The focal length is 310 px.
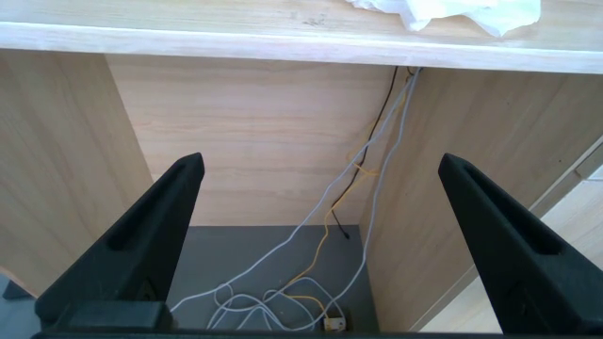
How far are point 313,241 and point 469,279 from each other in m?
0.654

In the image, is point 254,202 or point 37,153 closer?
point 37,153

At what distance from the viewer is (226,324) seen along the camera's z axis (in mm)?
991

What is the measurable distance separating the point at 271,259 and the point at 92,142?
0.678 metres

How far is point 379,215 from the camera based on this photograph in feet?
3.309

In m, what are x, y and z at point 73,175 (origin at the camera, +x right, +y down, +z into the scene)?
(-0.430, -0.009, 0.596)

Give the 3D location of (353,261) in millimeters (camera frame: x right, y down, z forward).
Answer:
(203, 297, 1135)

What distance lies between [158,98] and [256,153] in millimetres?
303

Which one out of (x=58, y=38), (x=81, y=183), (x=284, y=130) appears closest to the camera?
(x=58, y=38)

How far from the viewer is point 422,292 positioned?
73.9 centimetres

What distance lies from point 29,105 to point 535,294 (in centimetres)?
66.5

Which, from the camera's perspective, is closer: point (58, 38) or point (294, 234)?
point (58, 38)

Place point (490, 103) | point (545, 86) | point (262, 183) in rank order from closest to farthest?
1. point (545, 86)
2. point (490, 103)
3. point (262, 183)

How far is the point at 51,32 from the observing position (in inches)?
7.81

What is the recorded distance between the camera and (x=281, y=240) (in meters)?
1.165

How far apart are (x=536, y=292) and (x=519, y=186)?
45.8 centimetres

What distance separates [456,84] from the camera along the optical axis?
591 millimetres

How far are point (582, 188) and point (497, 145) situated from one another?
13.4 centimetres

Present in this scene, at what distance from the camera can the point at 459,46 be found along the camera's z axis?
0.214 meters

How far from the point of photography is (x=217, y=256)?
1113 mm

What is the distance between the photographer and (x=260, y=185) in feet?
3.410

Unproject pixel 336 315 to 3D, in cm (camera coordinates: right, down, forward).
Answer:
(12.8, 44.8, 102.6)

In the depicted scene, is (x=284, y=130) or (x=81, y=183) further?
(x=284, y=130)
